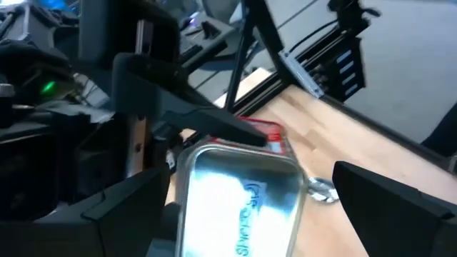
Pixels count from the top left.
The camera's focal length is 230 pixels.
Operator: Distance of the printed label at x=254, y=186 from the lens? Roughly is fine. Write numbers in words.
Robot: nine centimetres
